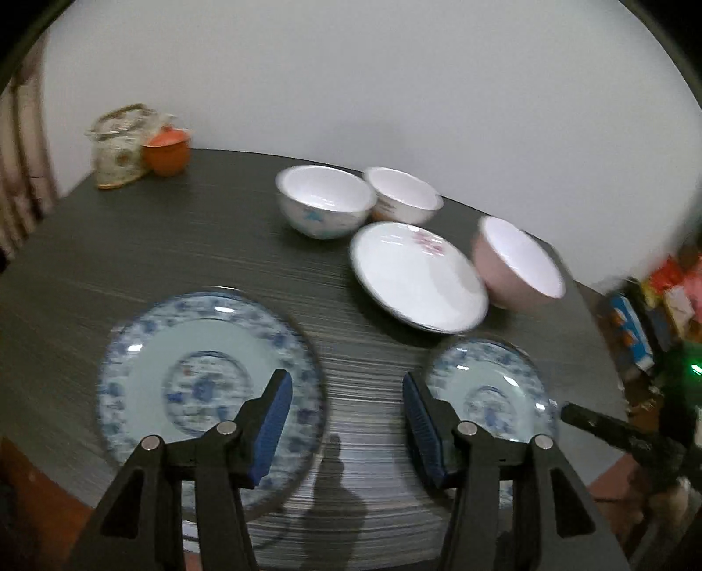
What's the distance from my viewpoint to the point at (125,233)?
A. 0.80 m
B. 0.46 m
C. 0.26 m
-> C
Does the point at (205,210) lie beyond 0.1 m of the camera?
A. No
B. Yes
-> B
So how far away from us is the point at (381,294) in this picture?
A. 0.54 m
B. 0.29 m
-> B
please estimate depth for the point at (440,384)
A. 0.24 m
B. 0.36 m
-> A
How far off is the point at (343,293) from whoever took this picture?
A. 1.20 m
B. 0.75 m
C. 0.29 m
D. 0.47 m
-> C
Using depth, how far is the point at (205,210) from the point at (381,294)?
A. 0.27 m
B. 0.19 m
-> A
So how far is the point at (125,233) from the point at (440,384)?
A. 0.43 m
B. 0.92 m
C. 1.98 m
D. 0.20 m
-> A
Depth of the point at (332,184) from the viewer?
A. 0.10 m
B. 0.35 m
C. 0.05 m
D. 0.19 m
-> B
